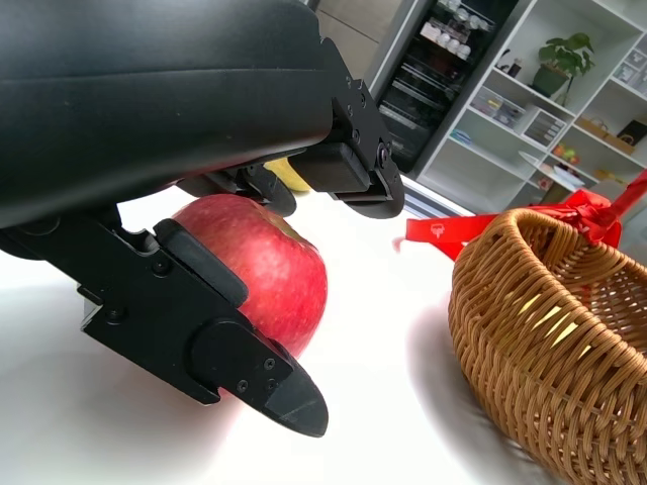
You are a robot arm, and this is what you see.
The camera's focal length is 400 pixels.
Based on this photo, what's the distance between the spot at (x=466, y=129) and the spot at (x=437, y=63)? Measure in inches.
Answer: 23 in
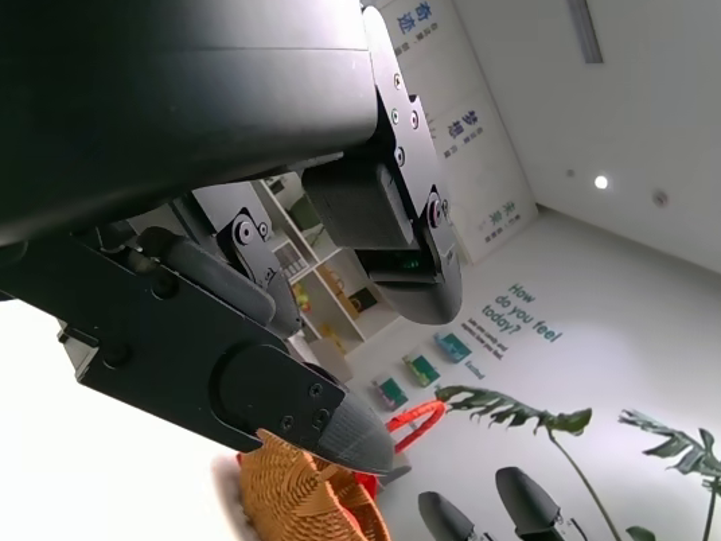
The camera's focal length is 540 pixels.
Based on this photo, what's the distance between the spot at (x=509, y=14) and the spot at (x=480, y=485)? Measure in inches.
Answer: 108 in
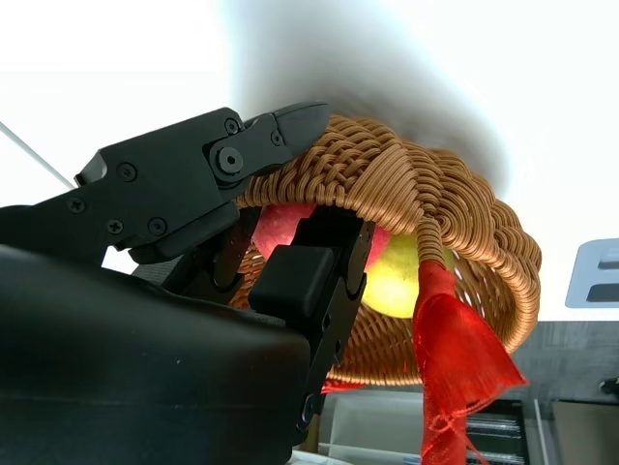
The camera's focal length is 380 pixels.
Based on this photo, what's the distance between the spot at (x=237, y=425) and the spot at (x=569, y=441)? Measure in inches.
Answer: 122 in
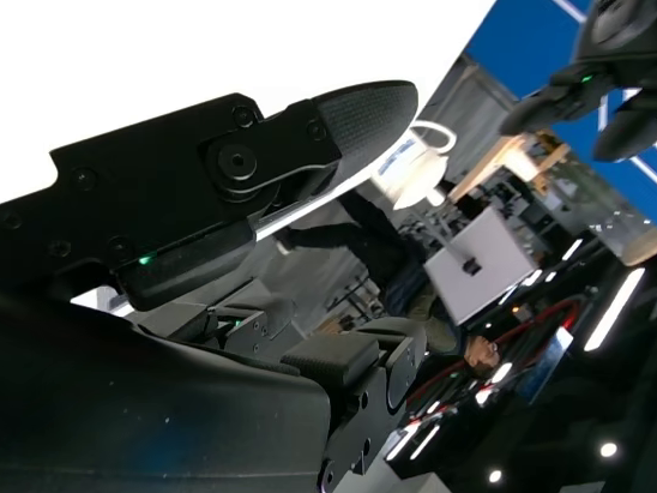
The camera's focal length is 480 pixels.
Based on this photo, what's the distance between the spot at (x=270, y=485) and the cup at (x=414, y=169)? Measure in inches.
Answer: 20 in
